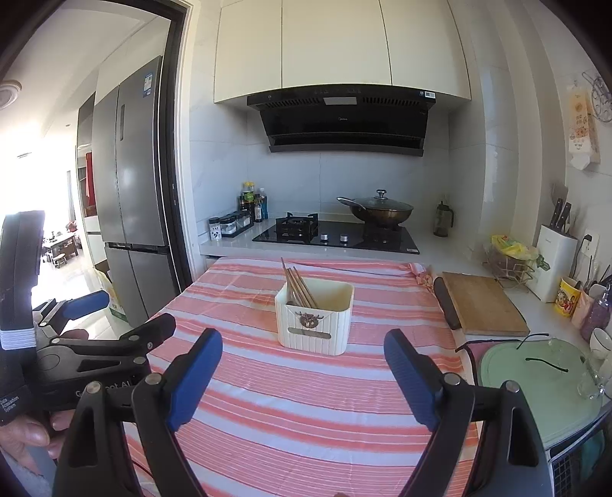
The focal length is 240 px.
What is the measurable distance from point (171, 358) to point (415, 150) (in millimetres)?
1390

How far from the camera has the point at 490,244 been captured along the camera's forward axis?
73.6 cm

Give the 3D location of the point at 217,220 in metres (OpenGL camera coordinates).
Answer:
(-0.412, 0.211, -1.077)

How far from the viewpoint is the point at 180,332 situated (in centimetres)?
56.3

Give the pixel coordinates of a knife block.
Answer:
(554, 262)

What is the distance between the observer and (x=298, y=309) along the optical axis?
0.474m

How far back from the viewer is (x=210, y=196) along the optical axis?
43.92 inches

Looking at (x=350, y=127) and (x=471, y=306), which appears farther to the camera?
(x=350, y=127)

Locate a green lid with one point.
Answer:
(535, 372)

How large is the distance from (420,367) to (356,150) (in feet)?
4.292

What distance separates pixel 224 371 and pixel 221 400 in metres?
0.079

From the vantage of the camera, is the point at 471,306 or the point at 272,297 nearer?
the point at 471,306

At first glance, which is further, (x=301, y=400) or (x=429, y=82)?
(x=429, y=82)

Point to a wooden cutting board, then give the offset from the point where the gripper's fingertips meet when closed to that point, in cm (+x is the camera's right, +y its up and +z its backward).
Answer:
[484,304], offset (50.5, -7.5, -37.4)

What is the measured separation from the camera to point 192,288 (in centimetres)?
78.8

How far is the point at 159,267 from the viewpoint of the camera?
113.8 cm

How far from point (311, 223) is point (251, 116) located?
33.77 inches

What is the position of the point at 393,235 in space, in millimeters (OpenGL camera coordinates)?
(430, 135, -1040)

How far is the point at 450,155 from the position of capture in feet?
3.480

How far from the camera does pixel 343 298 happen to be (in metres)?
0.553
